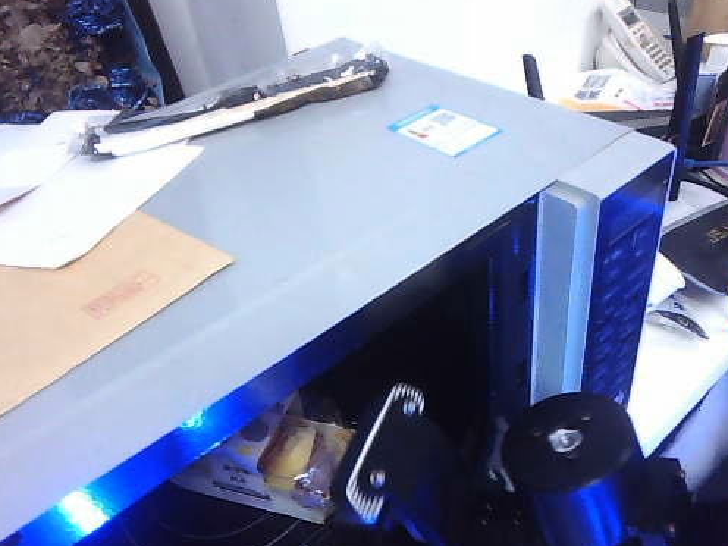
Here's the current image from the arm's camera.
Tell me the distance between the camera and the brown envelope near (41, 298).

33.8 cm.

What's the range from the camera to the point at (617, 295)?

42.5 cm.

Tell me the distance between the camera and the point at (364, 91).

49.5 cm.

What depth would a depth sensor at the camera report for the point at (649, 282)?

44.7 cm.

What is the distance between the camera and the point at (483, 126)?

42.9 cm.

